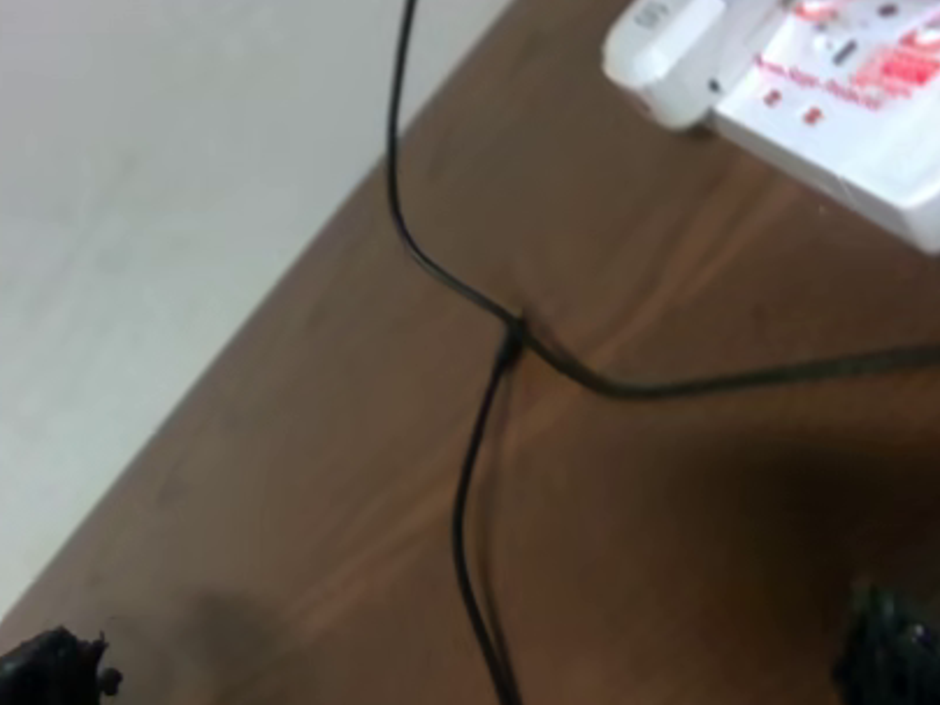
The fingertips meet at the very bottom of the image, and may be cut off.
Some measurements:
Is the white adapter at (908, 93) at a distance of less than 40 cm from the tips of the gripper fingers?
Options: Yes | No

Yes

